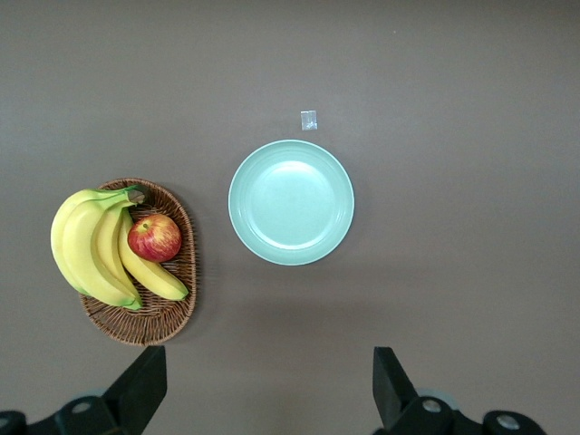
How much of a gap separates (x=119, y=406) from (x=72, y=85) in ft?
2.074

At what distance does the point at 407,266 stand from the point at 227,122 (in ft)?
1.229

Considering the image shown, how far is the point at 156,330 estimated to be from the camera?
1.943 ft

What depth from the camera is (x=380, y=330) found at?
582 millimetres

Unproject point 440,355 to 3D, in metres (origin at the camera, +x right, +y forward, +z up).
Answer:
(0.245, 0.579, -0.223)

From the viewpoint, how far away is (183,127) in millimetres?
575

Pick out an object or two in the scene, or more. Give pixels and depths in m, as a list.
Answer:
- mint-green plate (290,202): 0.568 m
- small pale scrap (309,120): 0.559 m
- brown wicker basket (145,326): 0.598 m

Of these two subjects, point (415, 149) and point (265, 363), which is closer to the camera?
point (415, 149)

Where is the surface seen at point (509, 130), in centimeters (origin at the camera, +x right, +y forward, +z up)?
(33.5, 53.8, 14.1)

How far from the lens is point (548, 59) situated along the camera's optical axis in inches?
20.63

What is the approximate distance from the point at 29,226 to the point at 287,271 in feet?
1.514

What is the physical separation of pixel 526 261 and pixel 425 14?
1.370 ft

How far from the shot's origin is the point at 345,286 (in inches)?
22.85

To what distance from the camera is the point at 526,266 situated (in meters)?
0.556

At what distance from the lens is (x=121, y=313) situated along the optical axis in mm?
607

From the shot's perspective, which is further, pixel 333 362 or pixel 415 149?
pixel 333 362

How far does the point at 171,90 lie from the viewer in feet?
1.871
